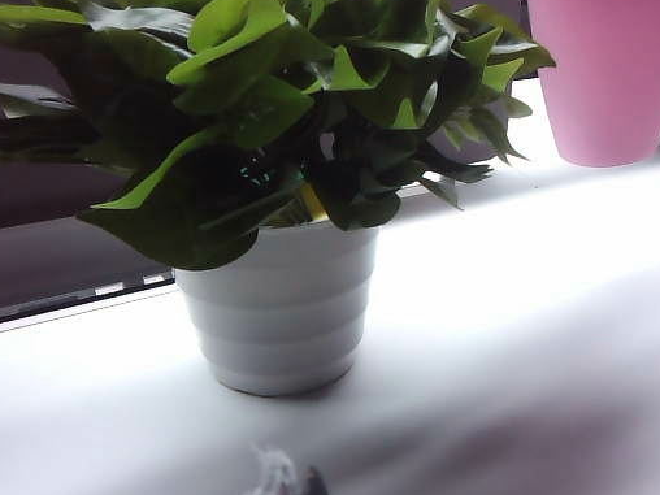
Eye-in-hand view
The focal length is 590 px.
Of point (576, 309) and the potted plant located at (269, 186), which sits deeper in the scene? point (576, 309)
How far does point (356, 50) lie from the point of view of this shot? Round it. about 25 centimetres
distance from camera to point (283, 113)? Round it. about 23 centimetres
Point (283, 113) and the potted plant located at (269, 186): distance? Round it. about 6 centimetres
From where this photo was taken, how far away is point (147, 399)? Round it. about 43 centimetres
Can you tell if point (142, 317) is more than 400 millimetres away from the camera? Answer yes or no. yes
